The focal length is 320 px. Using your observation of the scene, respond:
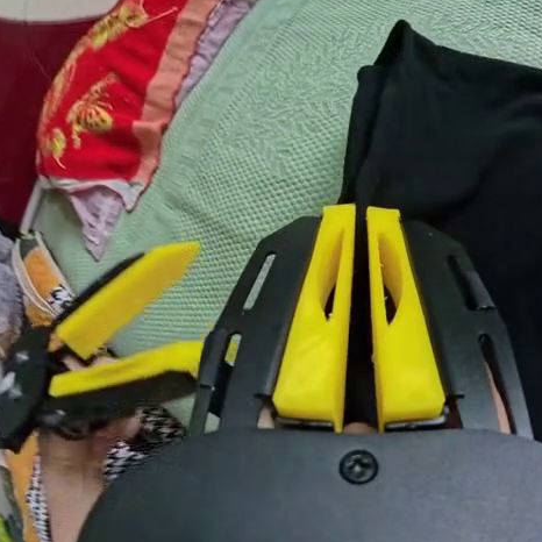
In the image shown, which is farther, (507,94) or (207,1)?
(207,1)

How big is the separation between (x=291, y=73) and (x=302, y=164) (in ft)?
0.42

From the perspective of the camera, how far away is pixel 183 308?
0.34 m

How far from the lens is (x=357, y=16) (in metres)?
0.28

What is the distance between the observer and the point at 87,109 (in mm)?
415

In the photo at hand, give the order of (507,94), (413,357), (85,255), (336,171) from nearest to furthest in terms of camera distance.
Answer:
(413,357) → (507,94) → (336,171) → (85,255)

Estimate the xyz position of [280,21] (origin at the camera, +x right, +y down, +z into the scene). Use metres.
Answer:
(-0.008, -0.324, 0.353)

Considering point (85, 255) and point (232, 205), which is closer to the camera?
point (232, 205)

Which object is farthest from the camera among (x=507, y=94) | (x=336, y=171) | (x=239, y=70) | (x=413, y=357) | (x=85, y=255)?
(x=85, y=255)

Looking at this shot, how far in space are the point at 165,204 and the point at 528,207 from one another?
372 millimetres

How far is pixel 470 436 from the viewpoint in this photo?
46 mm

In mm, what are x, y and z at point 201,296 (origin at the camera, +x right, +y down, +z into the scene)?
(-68, 25, 324)

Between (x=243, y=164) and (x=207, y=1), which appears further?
(x=207, y=1)

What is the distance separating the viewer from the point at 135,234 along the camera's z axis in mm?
409

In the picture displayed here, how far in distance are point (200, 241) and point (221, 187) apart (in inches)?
2.28

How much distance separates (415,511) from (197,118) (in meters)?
0.43

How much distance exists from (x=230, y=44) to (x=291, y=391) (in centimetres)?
48.1

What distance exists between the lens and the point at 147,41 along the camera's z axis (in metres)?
0.40

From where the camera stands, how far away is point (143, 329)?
0.37 meters

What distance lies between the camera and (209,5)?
388mm

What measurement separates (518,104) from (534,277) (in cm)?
12.6

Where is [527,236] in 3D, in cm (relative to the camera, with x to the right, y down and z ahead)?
(15.4, -1.7, 15.4)

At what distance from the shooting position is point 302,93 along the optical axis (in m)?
0.29
